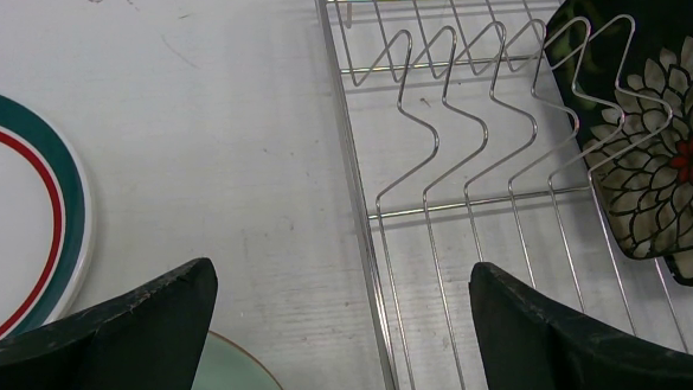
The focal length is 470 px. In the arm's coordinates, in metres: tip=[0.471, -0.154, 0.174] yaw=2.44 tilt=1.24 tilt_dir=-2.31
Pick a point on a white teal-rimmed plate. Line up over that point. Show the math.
White teal-rimmed plate: pixel (40, 221)
Spot straight below the gripper: (318, 330)
Offset right in the picture ≈ -0.175 m
Offset up in the picture ≈ 0.060 m
Picture right, in the arm's axes = (cos(yaw), sin(yaw)) = (cos(2.44), sin(2.44)) = (-0.764, 0.645)
Picture up, in the arm's axes = (-sin(yaw), cos(yaw)) = (-0.645, -0.764)
Move = offset right × picture right + offset up × picture up = -0.175 × (-0.764, 0.645) + 0.060 × (-0.645, -0.764) = (0.095, -0.159) m
Target = tip + move = (0.471, -0.154) + (0.095, -0.159) = (0.566, -0.313) m
Distance to move = √(0.095² + (-0.159)²) = 0.185 m
Lined up to begin with (within 0.02 m)? 0.185 ≥ 0.02, so no
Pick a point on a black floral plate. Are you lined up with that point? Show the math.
Black floral plate: pixel (672, 191)
Spot straight below the gripper: (318, 330)
Offset right in the picture ≈ 0.209 m
Offset up in the picture ≈ 0.078 m
Picture right, in the arm's axes = (cos(yaw), sin(yaw)) = (cos(2.44), sin(2.44)) = (-0.764, 0.645)
Picture up, in the arm's axes = (-sin(yaw), cos(yaw)) = (-0.645, -0.764)
Move = offset right × picture right + offset up × picture up = 0.209 × (-0.764, 0.645) + 0.078 × (-0.645, -0.764) = (-0.210, 0.075) m
Target = tip + move = (0.471, -0.154) + (-0.210, 0.075) = (0.261, -0.079) m
Distance to move = √((-0.210)² + 0.075²) = 0.223 m
Lined up (within 0.02 m)? 0.223 ≥ 0.02, so no
